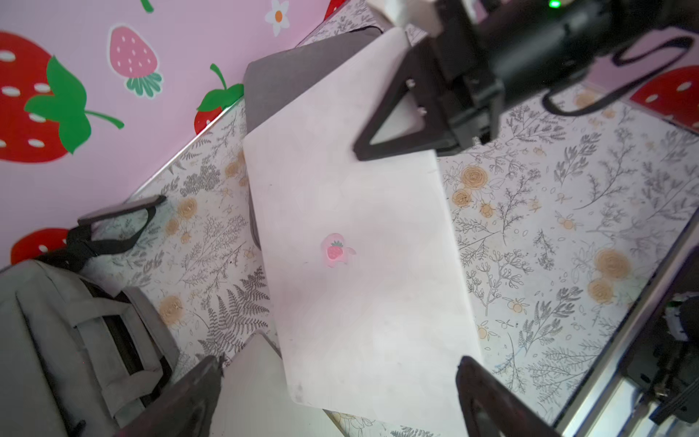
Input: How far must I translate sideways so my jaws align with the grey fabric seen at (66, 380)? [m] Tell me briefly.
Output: For the grey fabric seen at (66, 380): 0.344 m left.
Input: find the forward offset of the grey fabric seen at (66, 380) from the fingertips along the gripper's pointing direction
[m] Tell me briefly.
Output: 0.124 m in the pointing direction.
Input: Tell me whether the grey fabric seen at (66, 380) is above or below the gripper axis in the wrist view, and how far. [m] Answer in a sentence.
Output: Jog 0.211 m down.
